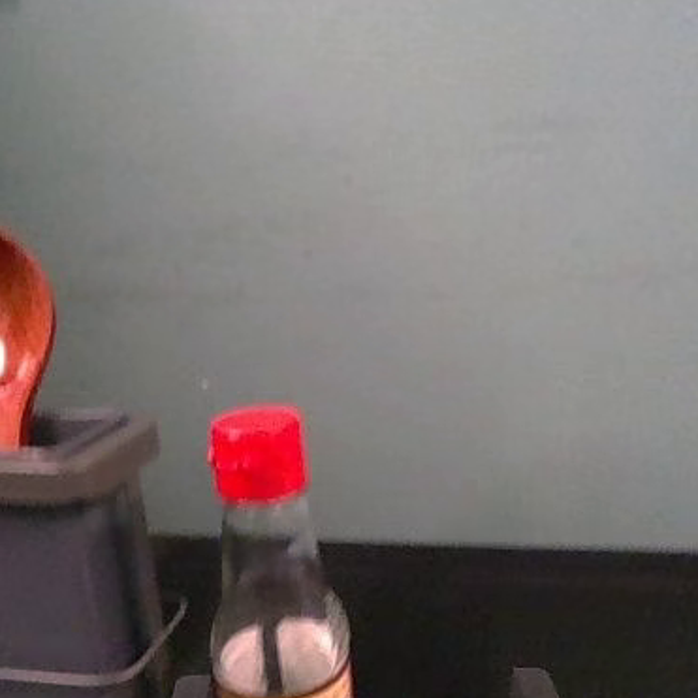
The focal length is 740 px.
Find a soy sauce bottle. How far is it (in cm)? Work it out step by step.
Pixel: (281, 633)
Edge pixels: (212, 636), (347, 628)
Size in the image = sqrt((347 - 212)^2 + (636 - 628)^2) = 135 px
Actual size: about 4.7 cm
Distance from the camera = focal length * actual size / size in the image = 740 * 4.7 / 135 = 25.8 cm
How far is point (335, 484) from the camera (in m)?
0.85
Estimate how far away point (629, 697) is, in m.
0.36
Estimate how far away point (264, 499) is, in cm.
23.5
